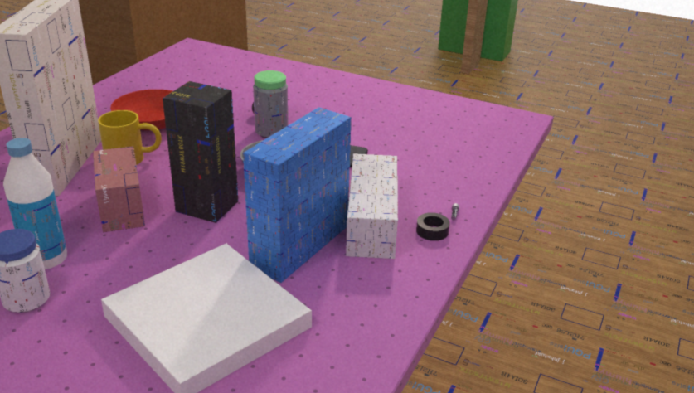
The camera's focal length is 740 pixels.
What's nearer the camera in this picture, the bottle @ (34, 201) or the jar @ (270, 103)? The bottle.
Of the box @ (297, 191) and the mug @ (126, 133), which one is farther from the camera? The mug.
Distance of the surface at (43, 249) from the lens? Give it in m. 1.037 m.
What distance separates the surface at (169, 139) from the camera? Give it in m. 1.116 m.
